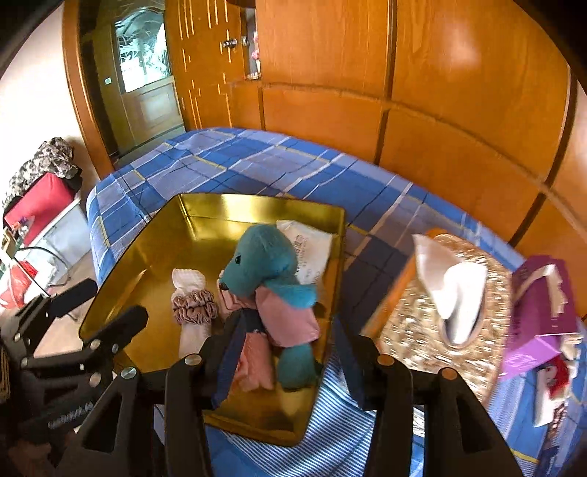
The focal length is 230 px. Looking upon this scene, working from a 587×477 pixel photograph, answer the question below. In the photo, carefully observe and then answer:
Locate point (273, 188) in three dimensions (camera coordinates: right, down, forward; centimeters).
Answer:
(-2.8, -12.5, 40.0)

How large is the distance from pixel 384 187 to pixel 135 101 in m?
3.506

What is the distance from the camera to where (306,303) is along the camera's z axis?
0.167 m

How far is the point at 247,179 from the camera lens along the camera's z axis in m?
0.427

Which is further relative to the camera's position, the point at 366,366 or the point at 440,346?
the point at 440,346

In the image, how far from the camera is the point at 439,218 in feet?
1.106

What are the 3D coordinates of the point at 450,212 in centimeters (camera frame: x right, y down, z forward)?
(31.6, -8.6, 35.3)

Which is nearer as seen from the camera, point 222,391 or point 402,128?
point 222,391

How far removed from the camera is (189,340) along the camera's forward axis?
0.201 metres

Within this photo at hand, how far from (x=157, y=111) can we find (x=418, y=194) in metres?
3.598

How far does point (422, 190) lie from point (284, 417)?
1.498 ft

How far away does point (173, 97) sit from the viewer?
243.5 centimetres

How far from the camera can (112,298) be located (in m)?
0.229

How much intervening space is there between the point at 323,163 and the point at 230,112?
43.43 inches

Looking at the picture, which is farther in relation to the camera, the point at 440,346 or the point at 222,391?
the point at 440,346

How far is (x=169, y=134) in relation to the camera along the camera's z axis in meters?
2.668

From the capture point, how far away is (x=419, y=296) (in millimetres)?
140

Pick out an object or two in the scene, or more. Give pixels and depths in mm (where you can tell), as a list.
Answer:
- white packet [312, 250]: 253 mm
- red bag [40, 209]
- ornate gold tissue box [440, 311]: 121 mm
- purple box [539, 320]
- bear [263, 261]: 179 mm
